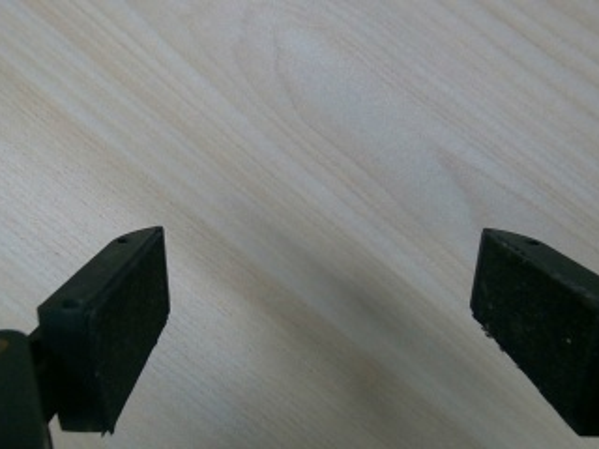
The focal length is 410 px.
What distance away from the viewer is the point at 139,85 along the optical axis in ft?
0.46

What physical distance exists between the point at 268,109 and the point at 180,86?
1.24 inches

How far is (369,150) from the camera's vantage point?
0.14 metres

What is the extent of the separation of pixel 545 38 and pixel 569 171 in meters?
0.05

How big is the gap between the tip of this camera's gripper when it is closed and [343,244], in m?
0.03

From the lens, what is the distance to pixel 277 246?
0.14 meters

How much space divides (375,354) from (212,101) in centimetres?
10.2

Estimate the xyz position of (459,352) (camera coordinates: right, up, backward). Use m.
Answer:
(0.053, -0.043, -0.138)

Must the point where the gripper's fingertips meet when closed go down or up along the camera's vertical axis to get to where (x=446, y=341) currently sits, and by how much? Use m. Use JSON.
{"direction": "down", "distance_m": 0.033}

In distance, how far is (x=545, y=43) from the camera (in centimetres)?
14.1

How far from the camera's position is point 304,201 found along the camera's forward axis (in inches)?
5.44

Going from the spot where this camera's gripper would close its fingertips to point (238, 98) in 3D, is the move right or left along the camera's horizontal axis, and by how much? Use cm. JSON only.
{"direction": "left", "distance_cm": 2.5}

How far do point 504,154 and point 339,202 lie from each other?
0.06 m

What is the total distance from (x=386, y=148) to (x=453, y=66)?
0.04 m

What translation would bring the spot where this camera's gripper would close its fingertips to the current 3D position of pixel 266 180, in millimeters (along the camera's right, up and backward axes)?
(-16, 21, -26)

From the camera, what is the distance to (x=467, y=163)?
5.48 inches

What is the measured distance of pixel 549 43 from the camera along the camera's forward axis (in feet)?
0.46

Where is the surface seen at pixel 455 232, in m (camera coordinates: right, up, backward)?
(0.052, -0.003, -0.138)

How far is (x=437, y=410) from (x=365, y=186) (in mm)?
79

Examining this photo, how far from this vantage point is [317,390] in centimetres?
13.7

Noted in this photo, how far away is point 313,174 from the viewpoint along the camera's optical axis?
5.45 inches

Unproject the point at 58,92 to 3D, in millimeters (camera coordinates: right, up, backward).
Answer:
(-84, 46, -138)
